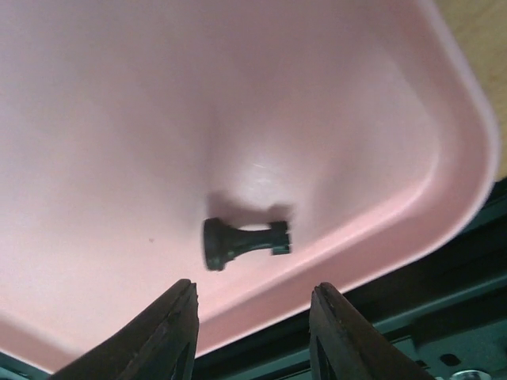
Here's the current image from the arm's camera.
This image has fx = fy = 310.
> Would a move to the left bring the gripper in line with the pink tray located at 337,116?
No.
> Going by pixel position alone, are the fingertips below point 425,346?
No.
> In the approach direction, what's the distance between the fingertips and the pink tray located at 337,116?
1.4 centimetres.
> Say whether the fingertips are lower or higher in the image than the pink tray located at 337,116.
Lower.
